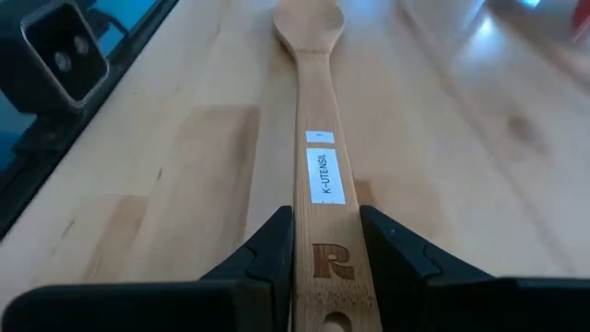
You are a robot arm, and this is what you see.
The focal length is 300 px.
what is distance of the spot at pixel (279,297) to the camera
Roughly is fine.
7 cm
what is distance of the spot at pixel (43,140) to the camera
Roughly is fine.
15 cm
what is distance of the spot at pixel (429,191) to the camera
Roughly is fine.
14 cm
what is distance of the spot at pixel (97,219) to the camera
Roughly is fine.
13 cm
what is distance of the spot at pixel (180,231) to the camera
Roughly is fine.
13 cm
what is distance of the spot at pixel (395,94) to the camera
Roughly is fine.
20 cm
